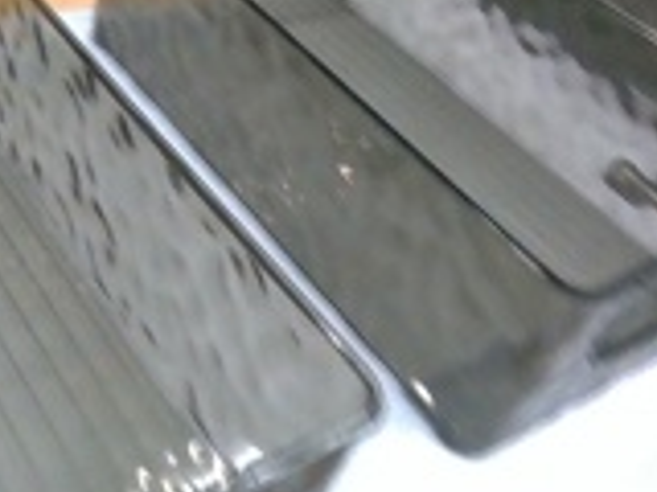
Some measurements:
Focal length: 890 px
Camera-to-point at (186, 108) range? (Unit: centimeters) 35
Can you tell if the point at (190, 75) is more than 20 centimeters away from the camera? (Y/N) Y
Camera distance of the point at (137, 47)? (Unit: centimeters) 37
